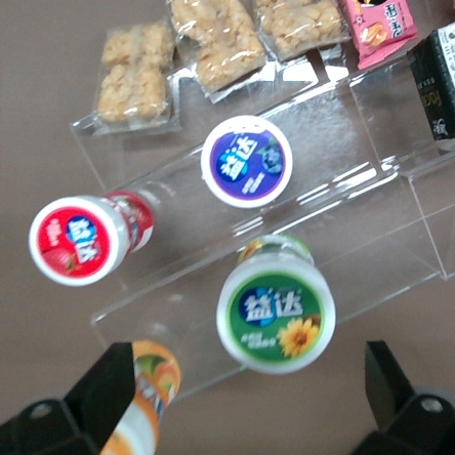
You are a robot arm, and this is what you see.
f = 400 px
Considering only down and up in the image, which one backs the gripper off from the blue-lidded bottle at (246, 162)?
a: down
b: up
a
Compared with the blue-lidded bottle at (246, 162), which side is the orange bottle at (142, 399) on in the image, left or right?
a: right
b: left
b
I need the green gum at the orange bottle at (142, 399). Do I move it left or right in the picture?
a: right
b: left
b
